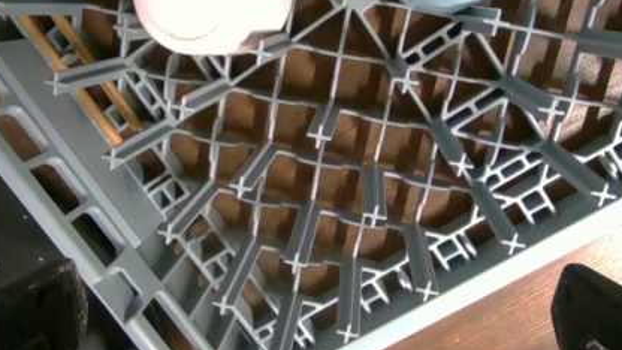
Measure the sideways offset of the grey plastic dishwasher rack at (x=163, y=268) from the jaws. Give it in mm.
Should be 103mm left.
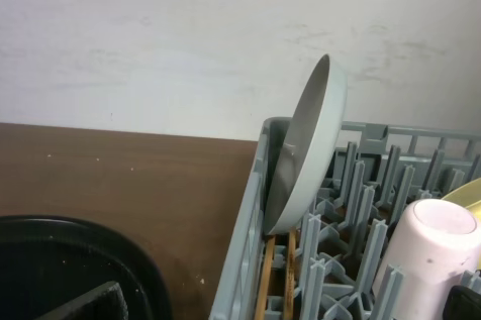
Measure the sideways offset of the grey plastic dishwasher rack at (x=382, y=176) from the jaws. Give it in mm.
Should be 145mm right.
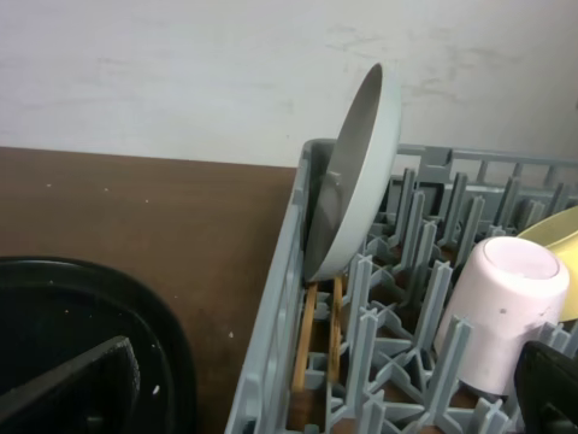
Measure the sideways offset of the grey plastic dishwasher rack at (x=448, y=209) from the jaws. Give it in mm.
Should be 145mm right.
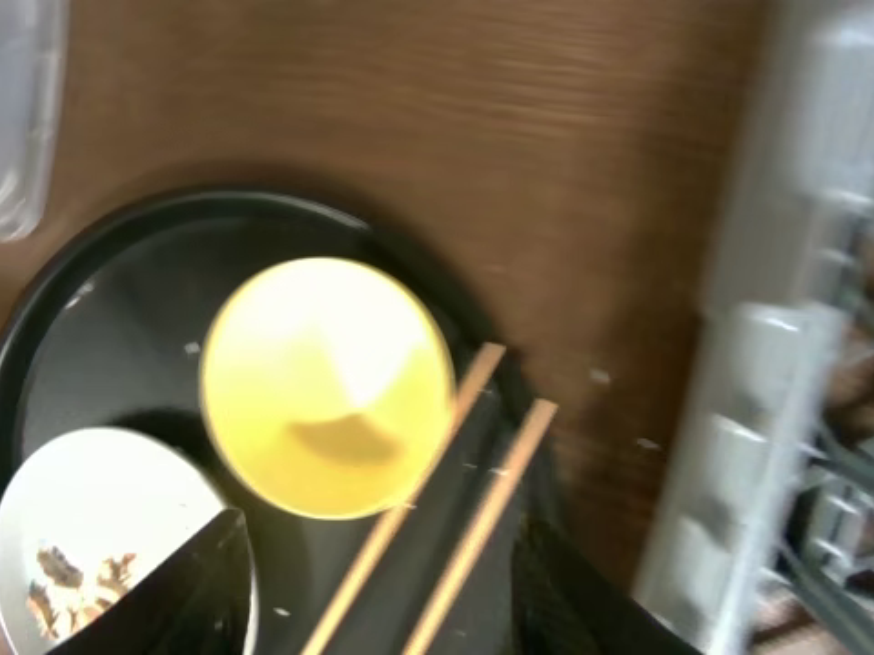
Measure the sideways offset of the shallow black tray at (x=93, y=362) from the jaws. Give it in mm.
Should be 177mm left.
